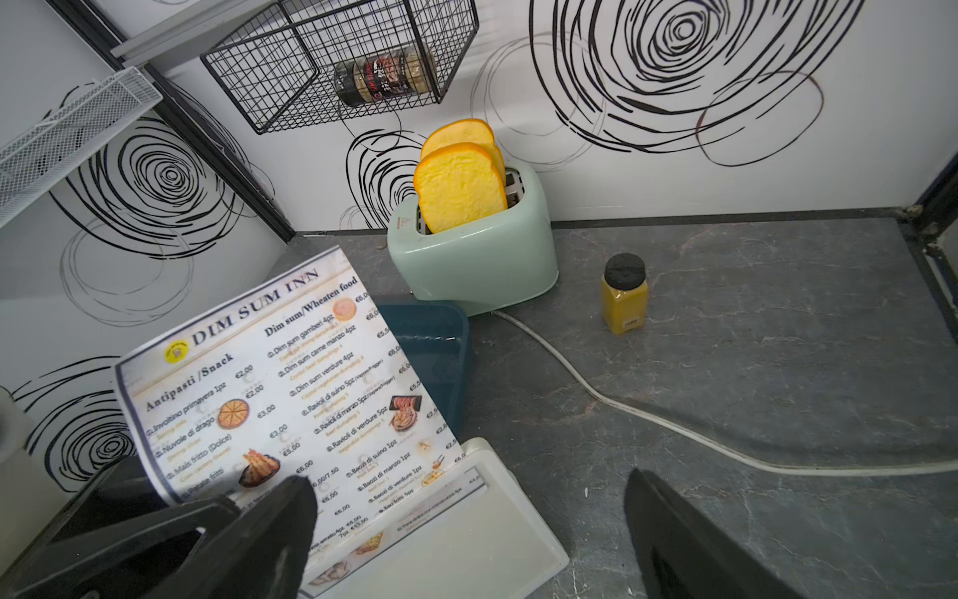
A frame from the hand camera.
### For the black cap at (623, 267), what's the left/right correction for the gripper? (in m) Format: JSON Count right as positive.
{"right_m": 0.174}

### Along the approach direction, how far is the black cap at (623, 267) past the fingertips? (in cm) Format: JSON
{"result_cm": 29.8}

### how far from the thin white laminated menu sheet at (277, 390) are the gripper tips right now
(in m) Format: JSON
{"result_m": 0.151}

